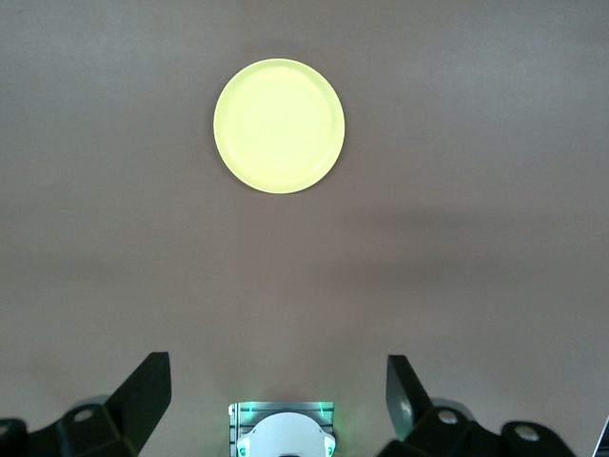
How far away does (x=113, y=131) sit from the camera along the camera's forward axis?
519 millimetres

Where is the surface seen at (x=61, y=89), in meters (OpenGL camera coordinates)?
(-0.336, 0.192, -0.499)

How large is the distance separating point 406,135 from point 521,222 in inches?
9.73

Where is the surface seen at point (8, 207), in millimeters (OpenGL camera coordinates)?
(-442, 34, -540)

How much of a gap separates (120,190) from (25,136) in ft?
0.470

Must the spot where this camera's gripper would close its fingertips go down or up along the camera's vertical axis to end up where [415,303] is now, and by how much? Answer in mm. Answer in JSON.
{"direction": "down", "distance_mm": 66}

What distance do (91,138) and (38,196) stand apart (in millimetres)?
122

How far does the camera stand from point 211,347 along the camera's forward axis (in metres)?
0.632

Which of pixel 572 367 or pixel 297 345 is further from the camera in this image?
pixel 572 367

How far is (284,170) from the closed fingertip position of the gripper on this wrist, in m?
0.413

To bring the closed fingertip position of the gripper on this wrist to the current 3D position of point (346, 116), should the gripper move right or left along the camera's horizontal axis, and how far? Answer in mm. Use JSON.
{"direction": "right", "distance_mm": 69}

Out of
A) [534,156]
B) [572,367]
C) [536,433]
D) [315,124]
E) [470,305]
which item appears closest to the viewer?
[536,433]

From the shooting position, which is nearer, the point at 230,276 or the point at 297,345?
the point at 230,276

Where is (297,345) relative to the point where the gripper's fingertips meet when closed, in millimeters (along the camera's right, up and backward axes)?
(-6, -141, -478)

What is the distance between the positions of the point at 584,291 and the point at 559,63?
39.3 centimetres

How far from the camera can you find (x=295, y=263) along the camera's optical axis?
59.6cm

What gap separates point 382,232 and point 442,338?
0.236 m

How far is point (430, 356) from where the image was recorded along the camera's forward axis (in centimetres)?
66.7

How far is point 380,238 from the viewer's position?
594mm

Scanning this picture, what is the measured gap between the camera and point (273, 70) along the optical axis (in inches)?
19.81

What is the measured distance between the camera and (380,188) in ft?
1.870

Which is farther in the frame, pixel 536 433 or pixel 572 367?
pixel 572 367

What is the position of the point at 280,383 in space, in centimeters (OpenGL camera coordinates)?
(-4.8, -27.7, -66.3)

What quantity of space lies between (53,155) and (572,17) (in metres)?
0.762

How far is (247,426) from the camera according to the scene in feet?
2.257

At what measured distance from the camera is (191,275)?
59.1 centimetres

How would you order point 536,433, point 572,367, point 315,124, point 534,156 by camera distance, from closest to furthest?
point 536,433, point 315,124, point 534,156, point 572,367
